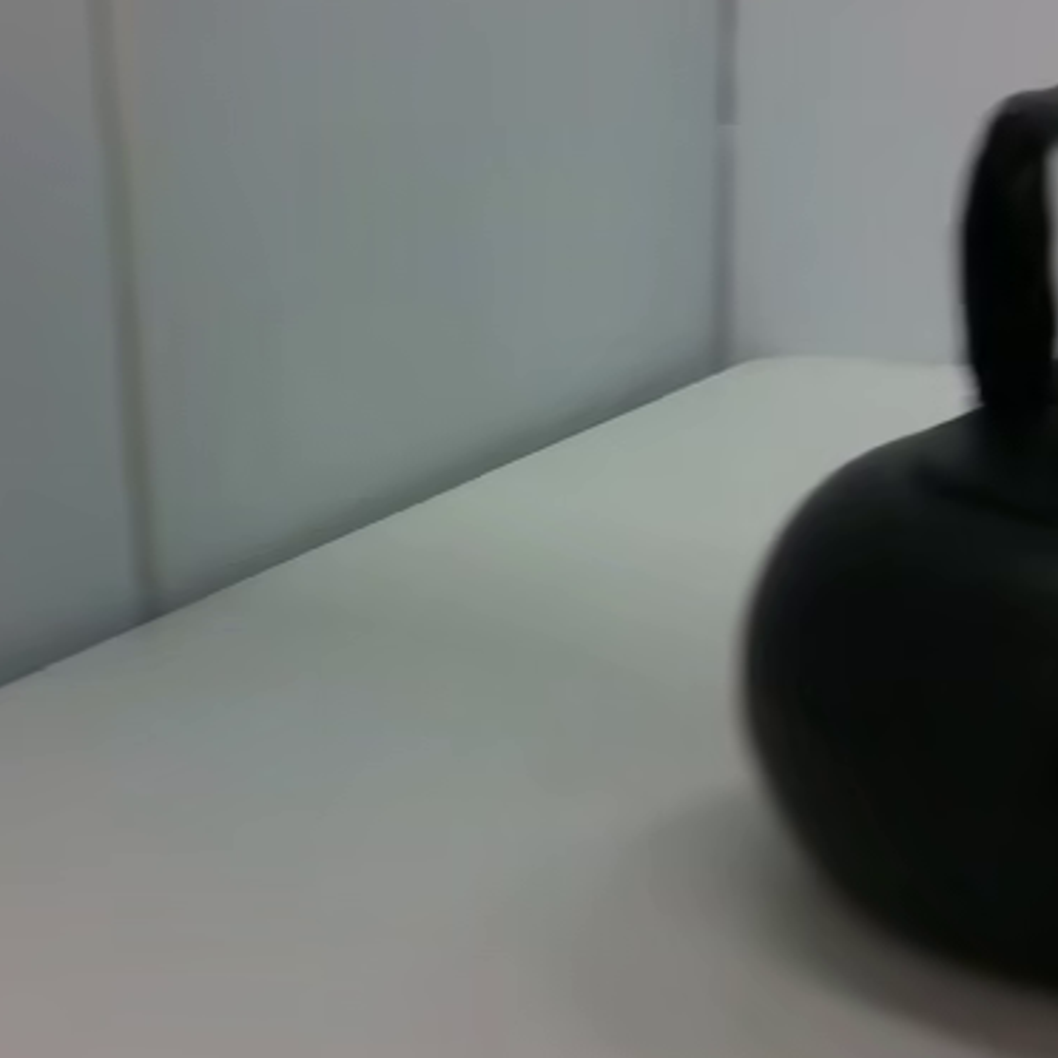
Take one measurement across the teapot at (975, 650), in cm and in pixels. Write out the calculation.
Physical span ≈ 15.0 cm
Endpoints: (975, 152), (975, 965)
Span in the image = 965 - 152 = 813 px
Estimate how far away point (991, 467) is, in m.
0.31
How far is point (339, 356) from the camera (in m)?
0.61
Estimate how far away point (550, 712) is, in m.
0.45
